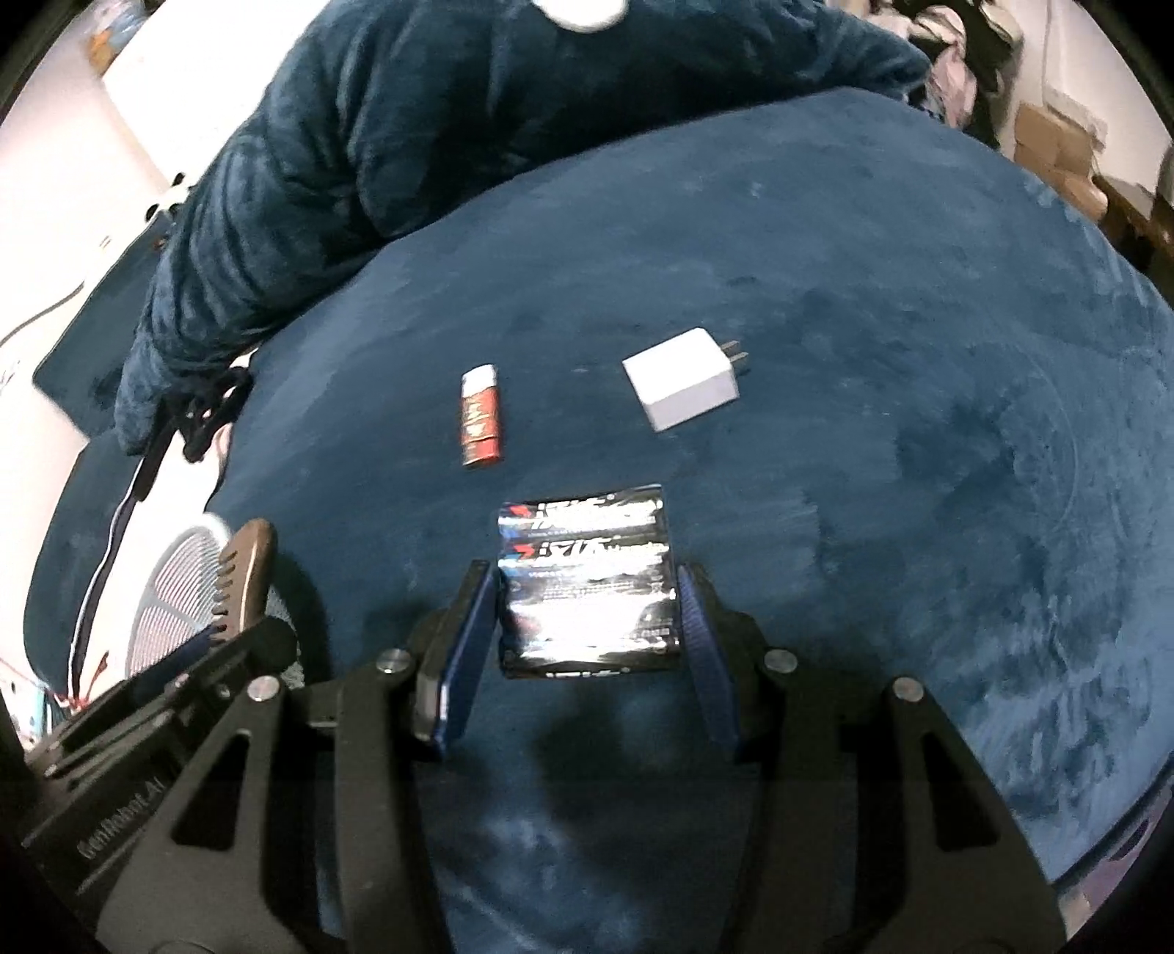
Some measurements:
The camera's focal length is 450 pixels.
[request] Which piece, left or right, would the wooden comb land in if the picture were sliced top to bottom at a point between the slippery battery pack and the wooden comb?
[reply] Left.
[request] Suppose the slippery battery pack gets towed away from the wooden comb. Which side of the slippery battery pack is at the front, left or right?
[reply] Right.
